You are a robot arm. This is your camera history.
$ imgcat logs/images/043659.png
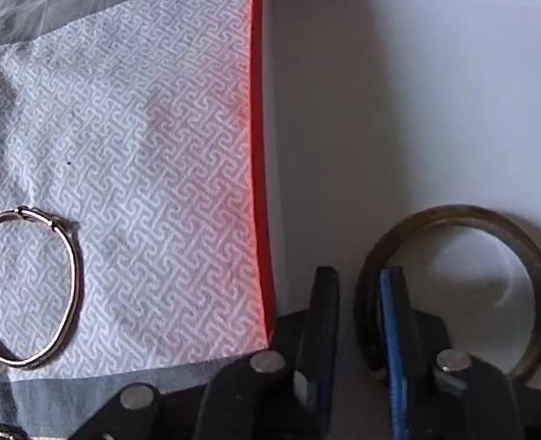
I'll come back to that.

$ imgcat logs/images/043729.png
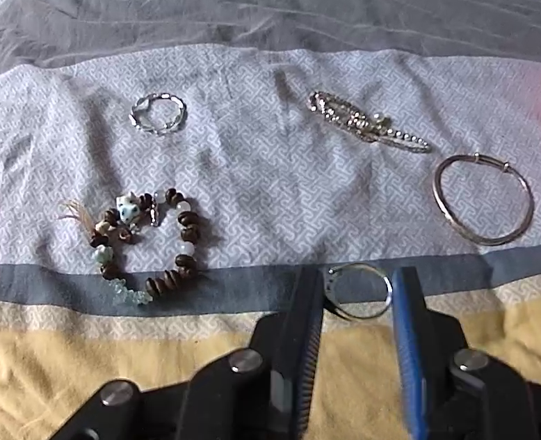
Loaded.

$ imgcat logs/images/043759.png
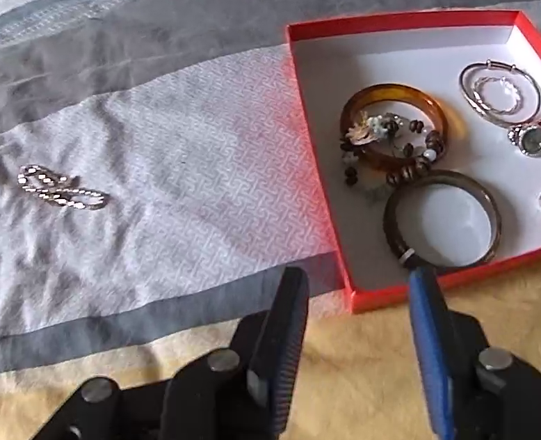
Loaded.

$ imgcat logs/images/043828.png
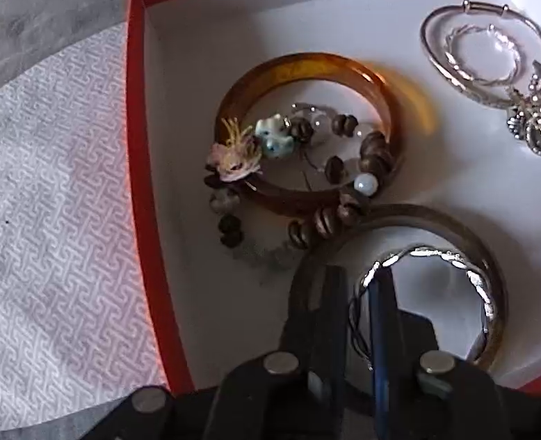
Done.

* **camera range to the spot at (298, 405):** 79 mm
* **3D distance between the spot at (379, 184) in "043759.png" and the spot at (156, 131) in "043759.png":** 166 mm
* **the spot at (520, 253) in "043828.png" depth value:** 143 mm
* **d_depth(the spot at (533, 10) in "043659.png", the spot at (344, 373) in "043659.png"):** 46 mm
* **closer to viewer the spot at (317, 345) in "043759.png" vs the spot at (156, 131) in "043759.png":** The spot at (317, 345) in "043759.png"
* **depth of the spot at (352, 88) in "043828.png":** 177 mm
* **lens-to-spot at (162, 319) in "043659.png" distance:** 148 mm
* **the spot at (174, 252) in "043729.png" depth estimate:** 224 mm
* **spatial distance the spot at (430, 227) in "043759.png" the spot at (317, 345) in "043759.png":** 100 mm
